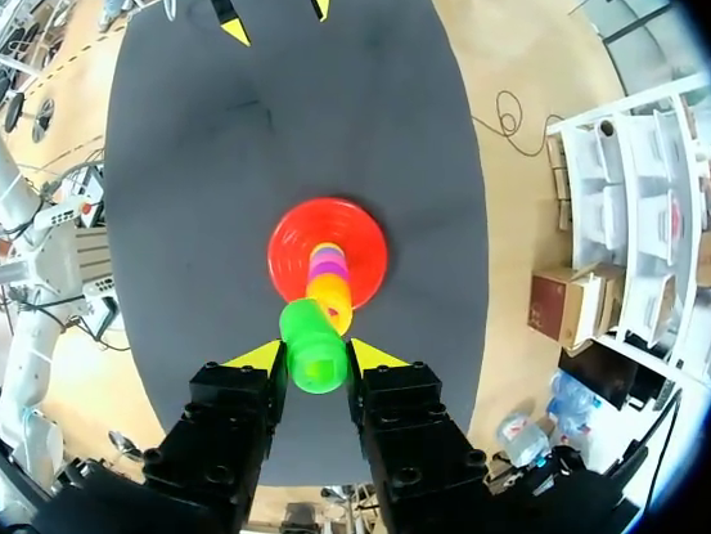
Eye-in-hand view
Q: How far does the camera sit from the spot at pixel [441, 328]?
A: 43.7 cm
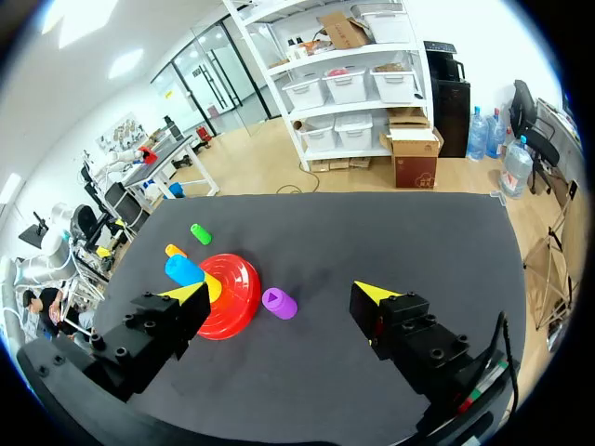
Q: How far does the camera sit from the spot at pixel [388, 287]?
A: 24.4 cm
